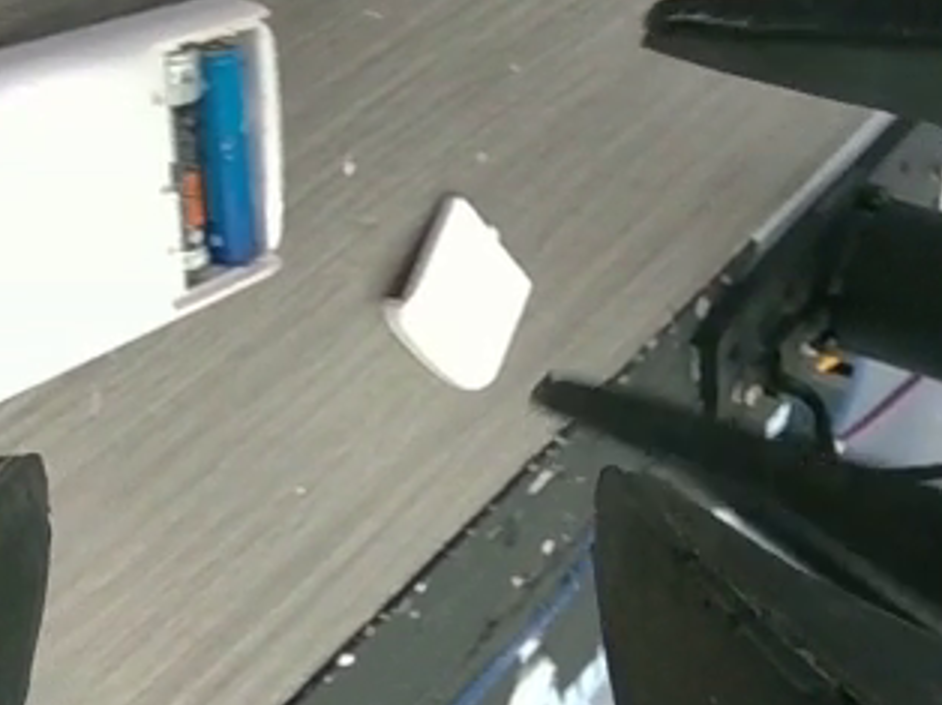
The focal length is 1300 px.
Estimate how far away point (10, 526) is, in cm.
13.3
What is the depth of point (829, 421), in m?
0.524
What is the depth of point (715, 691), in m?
0.102
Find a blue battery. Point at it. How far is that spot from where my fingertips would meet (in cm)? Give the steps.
Where the fingertips would meet: pixel (311, 484), depth ~ 14.9 cm
Blue battery: pixel (220, 64), depth ~ 23.2 cm
Ahead = object depth - fingertip depth = 23.2 - 14.9 = 8.3 cm
Right of the fingertips ~ -1.8 cm
Down from the fingertips ~ -6.5 cm
Total distance = sqrt(ahead**2 + right**2 + down**2) = sqrt(8.3**2 + (-1.8)**2 + (-6.5)**2) = 10.7 cm
